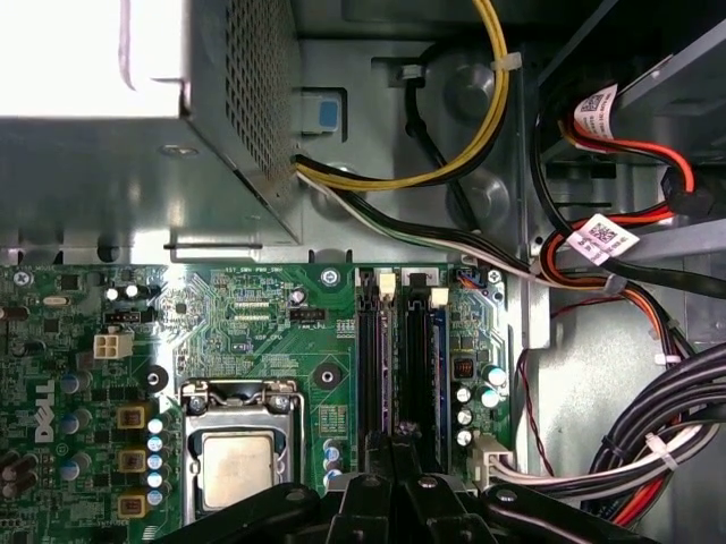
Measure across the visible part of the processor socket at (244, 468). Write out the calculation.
Physical span ≈ 3.1 cm
Edges: (200, 471), (273, 467)
Span in pixels = √((273 − 200)² + (471 − 467)²) = 73 px
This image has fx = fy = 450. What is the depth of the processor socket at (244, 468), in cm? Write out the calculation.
Depth = focal length × physical span ÷ span in pixels = 450 × 3.1 ÷ 73 = 19.1 cm
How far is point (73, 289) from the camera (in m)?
0.193
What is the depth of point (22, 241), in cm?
18.5
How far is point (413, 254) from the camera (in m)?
0.208
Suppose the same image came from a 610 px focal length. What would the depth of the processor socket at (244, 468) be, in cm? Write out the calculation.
Depth = focal length × physical span ÷ span in pixels = 610 × 3.1 ÷ 73 = 25.9 cm
